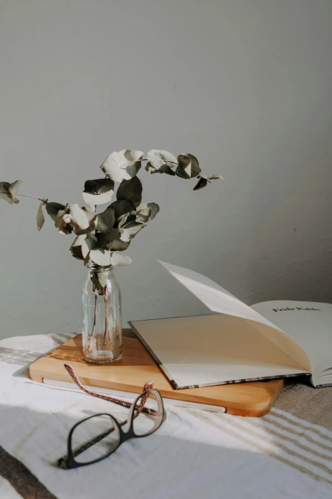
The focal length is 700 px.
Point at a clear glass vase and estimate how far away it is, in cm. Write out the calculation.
Position in the image: (101, 316)
Opposite edges: (100, 266), (102, 363)
Size in the image = sqrt((102 - 100)^2 + (363 - 266)^2) = 97 px
True size: about 12.3 cm
Distance from the camera = focal length * true size / size in the image = 700 * 12.3 / 97 = 88.8 cm
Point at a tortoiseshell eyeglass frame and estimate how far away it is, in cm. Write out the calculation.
Position in the image: (116, 425)
Opposite edges: (58, 461), (159, 392)
Size in the image = sqrt((159 - 58)^2 + (461 - 392)^2) = 122 px
True size: about 12.6 cm
Distance from the camera = focal length * true size / size in the image = 700 * 12.6 / 122 = 72.3 cm
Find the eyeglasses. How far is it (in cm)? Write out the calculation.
Position in the image: (109, 429)
Opposite edges: (58, 461), (161, 397)
Size in the image = sqrt((161 - 58)^2 + (461 - 397)^2) = 121 px
True size: about 12.7 cm
Distance from the camera = focal length * true size / size in the image = 700 * 12.7 / 121 = 73.5 cm
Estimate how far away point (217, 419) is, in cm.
76.9
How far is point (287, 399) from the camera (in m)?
0.815
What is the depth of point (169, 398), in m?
0.806
